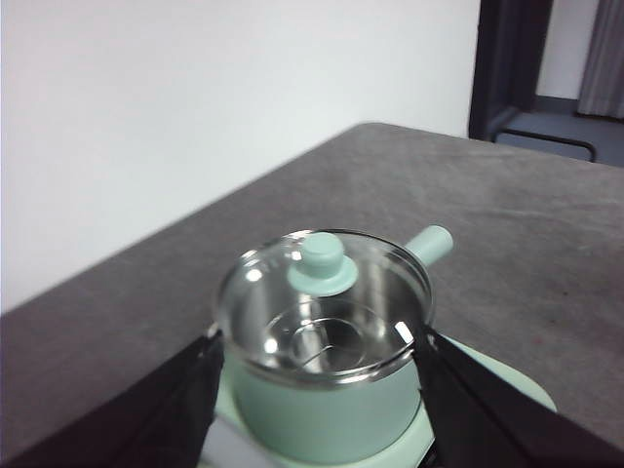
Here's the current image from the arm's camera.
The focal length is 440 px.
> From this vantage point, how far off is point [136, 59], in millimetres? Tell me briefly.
In camera coordinates, point [136, 59] has a depth of 588 millimetres.
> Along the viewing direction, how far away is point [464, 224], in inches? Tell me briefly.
Looking through the camera, point [464, 224] is about 25.3 inches away.
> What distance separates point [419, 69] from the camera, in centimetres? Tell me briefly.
From the lens, point [419, 69] is about 117.4 centimetres away.
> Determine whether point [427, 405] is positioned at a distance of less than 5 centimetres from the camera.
No.
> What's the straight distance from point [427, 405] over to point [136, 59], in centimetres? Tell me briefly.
The actual distance between point [427, 405] and point [136, 59] is close to 61.2 centimetres.
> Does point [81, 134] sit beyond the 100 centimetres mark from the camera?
No.
